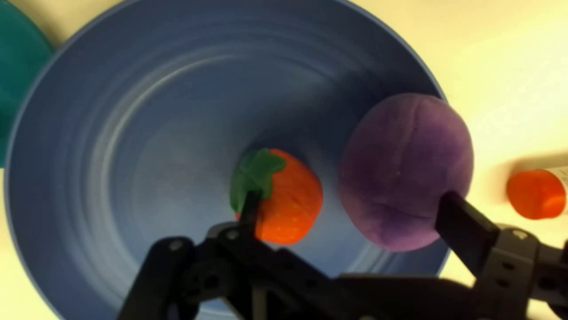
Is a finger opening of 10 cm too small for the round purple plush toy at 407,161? no
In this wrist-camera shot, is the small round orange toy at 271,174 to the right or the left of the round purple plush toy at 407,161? left
